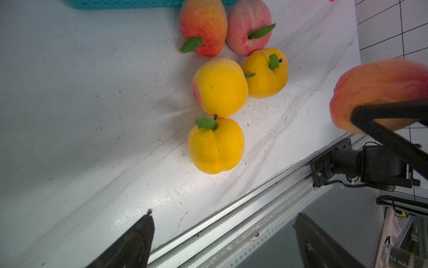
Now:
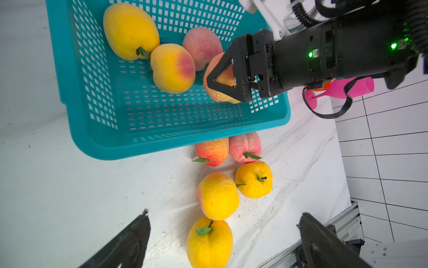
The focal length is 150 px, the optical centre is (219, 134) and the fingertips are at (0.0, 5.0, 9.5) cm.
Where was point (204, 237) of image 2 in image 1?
[208, 131]
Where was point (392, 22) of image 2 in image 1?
out of view
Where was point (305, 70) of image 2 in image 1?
out of view
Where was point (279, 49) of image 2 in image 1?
out of view
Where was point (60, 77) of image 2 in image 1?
out of view
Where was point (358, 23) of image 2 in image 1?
out of view
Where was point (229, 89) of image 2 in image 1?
out of view
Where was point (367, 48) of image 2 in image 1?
out of view
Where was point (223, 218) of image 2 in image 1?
[229, 114]
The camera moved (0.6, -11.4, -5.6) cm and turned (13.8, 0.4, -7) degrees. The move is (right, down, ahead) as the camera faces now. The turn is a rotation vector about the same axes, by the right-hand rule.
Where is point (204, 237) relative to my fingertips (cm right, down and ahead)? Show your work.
In image 1: (208, 131)
Lens distortion: small, but non-square pixels can throw off triangulation
Estimated depth ≈ 24.1 cm
Right of the camera ≈ -2.4 cm
Down from the camera ≈ 15.5 cm
From the fingertips = (right, down, depth) − fingertips = (-2.4, 15.5, 24.1) − (0.0, 5.0, 9.5) = (-2.4, 10.5, 14.6) cm
Would the fingertips close on that exact spot? no
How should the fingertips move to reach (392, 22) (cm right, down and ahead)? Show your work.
In image 1: out of view, so can't triangulate
Estimated depth ≈ 11.2 cm
Right of the camera ≈ 12.9 cm
Down from the camera ≈ -7.8 cm
From the fingertips = (right, down, depth) − fingertips = (12.9, -7.8, 11.2) − (0.0, 5.0, 9.5) = (12.9, -12.8, 1.7) cm
Would the fingertips close on that exact spot? no
